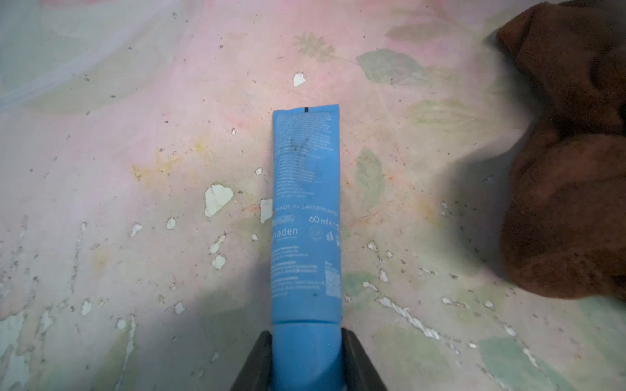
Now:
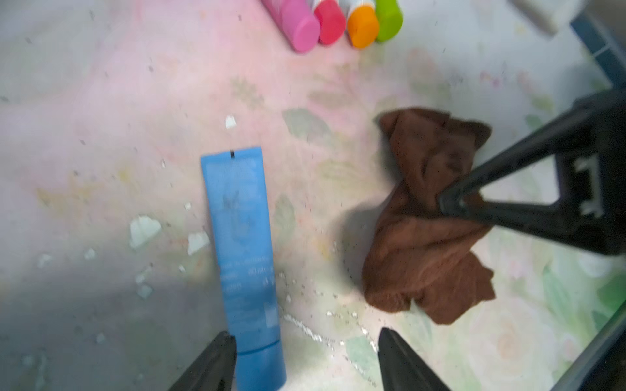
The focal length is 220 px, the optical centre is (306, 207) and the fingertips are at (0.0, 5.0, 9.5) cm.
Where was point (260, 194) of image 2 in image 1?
[333, 145]
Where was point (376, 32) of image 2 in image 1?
out of view
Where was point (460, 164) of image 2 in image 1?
out of view
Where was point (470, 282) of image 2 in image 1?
out of view
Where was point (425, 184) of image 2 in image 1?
[601, 94]
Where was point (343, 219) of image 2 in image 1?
[453, 172]
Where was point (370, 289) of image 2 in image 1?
[529, 251]
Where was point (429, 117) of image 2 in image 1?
[590, 6]
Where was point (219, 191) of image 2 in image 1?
[287, 136]
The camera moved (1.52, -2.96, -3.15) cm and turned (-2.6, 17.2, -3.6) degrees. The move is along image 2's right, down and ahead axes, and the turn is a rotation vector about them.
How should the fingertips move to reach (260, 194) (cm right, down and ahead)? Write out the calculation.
Match in image 1: (333, 145)
Lens distortion: small
With the camera's turn undone = (333, 145) rotated by (2.6, -17.2, 3.6) degrees = (271, 133)
Parallax in y = 133 - 194 = -61 px
Pixels from centre = 133 - 207 = -74 px
Depth = (focal length * move down - pixels from centre * move ahead) / parallax = (220 * (-2.96) - (-74) * (-3.15)) / (-61) = (-651.2 - 233.1) / (-61) = -884.3 / (-61) = 14.5 cm
Right of the camera = (x - centre x) * depth / focal length = (260 - 306) * 14.5 / 220 = -3.0 cm
Down from the camera = (y - centre y) * depth / focal length = (194 - 207) * 14.5 / 220 = -0.9 cm
Offset = (right, down, depth) - fingertips = (-3.0, -0.9, 14.5) - (0.0, 5.0, 9.5) = (-3.0, -5.9, 5.0) cm
Between the fingers? no
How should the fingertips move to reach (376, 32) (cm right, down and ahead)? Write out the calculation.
Match in image 1: out of view, so can't triangulate
Depth by eye ~ 21.4 cm
Right of the camera ~ 6.8 cm
Down from the camera ~ -16.0 cm
Offset = (right, down, depth) - fingertips = (6.8, -16.0, 21.4) - (0.0, 5.0, 9.5) = (6.8, -21.0, 11.9) cm
Between the fingers? no
